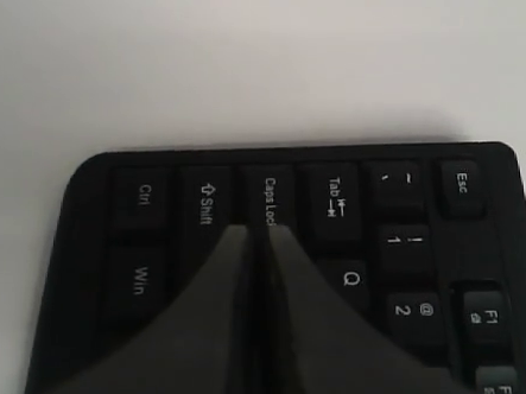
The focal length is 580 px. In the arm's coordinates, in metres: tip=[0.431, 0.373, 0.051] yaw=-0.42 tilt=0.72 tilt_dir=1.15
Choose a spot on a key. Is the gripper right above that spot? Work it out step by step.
Key: pixel (330, 182)
Where the gripper would land: (250, 318)
Error right in the picture ~ 0.023 m
Error up in the picture ~ 0.038 m
Picture right, in the arm's axes = (cos(yaw), sin(yaw)) = (cos(-0.42), sin(-0.42)) = (0.913, -0.408)
Picture up, in the arm's axes = (-sin(yaw), cos(yaw)) = (0.408, 0.913)
Move = error right * picture right + error up * picture up = 0.023 * (0.913, -0.408) + 0.038 * (0.408, 0.913) = (0.037, 0.025) m
Goal = tip + move = (0.431, 0.373) + (0.037, 0.025) = (0.468, 0.398) m
Distance to move = sqrt(0.037**2 + 0.025**2) = 0.045 m
Lined up (within 0.02 m)? 0.045 >= 0.02, so no
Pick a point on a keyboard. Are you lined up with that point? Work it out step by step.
Keyboard: pixel (414, 230)
Where the gripper would land: (250, 318)
Error right in the picture ~ 0.046 m
Error up in the picture ~ 0.023 m
Picture right, in the arm's axes = (cos(yaw), sin(yaw)) = (cos(-0.42), sin(-0.42)) = (0.913, -0.408)
Picture up, in the arm's axes = (-sin(yaw), cos(yaw)) = (0.408, 0.913)
Move = error right * picture right + error up * picture up = 0.046 * (0.913, -0.408) + 0.023 * (0.408, 0.913) = (0.051, 0.002) m
Goal = tip + move = (0.431, 0.373) + (0.051, 0.002) = (0.482, 0.375) m
Distance to move = sqrt(0.051**2 + 0.002**2) = 0.051 m
Lined up (within 0.02 m)? 0.051 >= 0.02, so no
